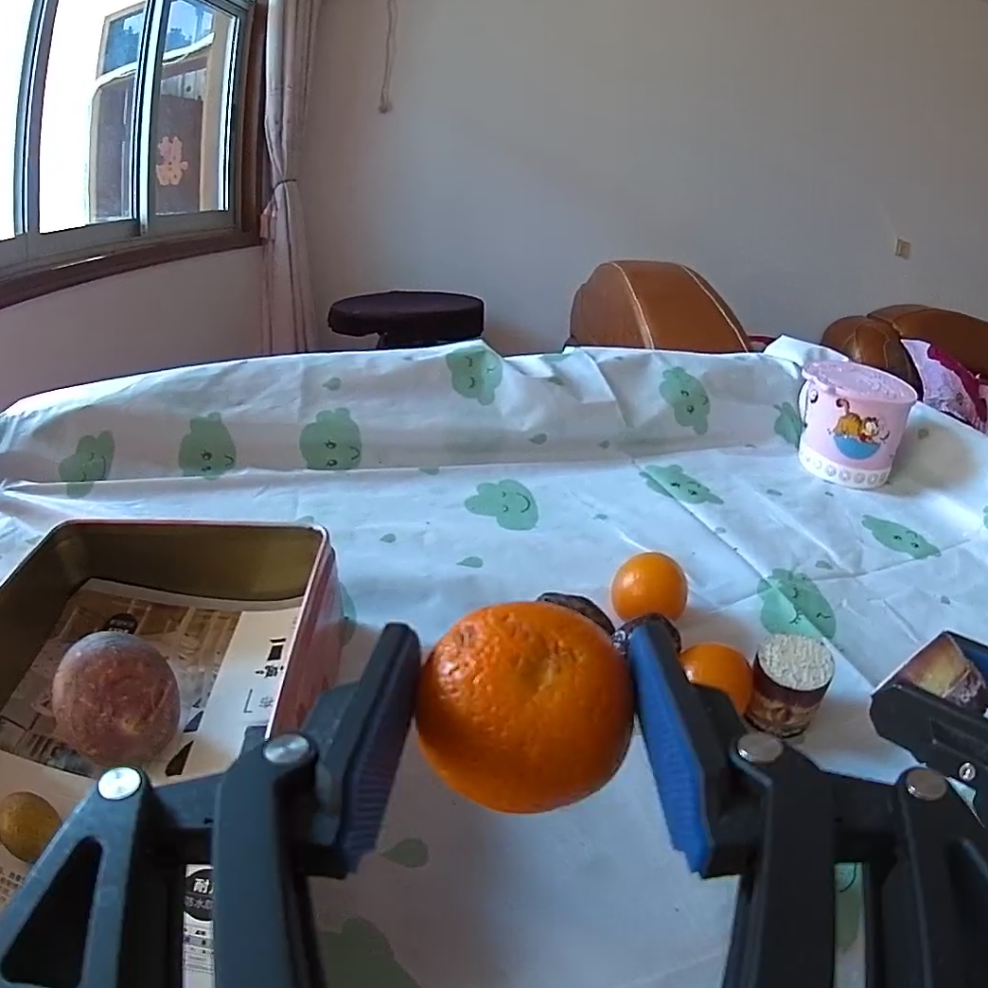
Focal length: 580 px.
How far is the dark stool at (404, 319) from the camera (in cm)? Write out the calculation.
Real size ≈ 57.9 cm
Endpoints: (327, 319), (484, 319)
Apparent size = 484 - 327 = 157 px
Depth = focal length * real size / apparent size = 580 * 57.9 / 157 = 213.9 cm
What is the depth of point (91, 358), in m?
1.18
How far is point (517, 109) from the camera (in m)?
2.09
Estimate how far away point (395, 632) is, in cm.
11.2
